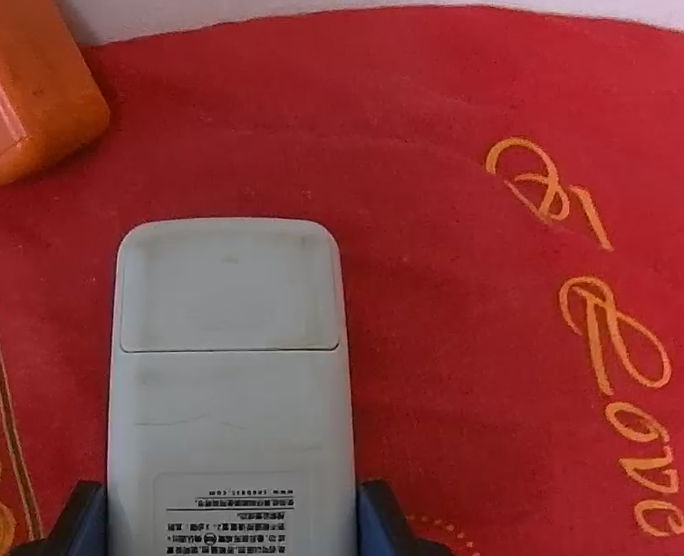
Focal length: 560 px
What distance is the surface at (x=225, y=292) from the camera at?
[A] 12 cm
[B] 20 cm
[A]
What distance is the smooth grey remote at (x=231, y=376) from the camera at?
[A] 4 cm
[B] 7 cm
[C] 11 cm
[C]
What distance is the surface at (x=21, y=61) from the camera at?
[A] 21 cm
[B] 64 cm
[C] 12 cm
[D] 37 cm
[C]
What distance is the surface at (x=88, y=209) from the camera at?
[A] 25 cm
[B] 15 cm
[B]
What distance is the surface at (x=120, y=258) from the camera at?
[A] 25 cm
[B] 51 cm
[C] 12 cm
[D] 104 cm
[C]
